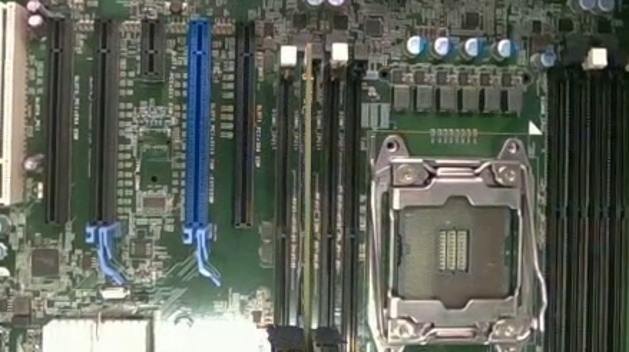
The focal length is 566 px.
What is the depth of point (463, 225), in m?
0.253
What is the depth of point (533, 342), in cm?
25.7
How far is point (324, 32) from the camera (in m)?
0.254
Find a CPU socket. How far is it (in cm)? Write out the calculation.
Position in the image: (453, 243)
Edge pixels: (454, 158), (457, 343)
Apparent span = √((457 − 454)² + (343 − 158)²) = 185 px
Physical span ≈ 8.3 cm
Depth = focal length × physical span ÷ apparent span = 566 × 8.3 ÷ 185 = 25.4 cm
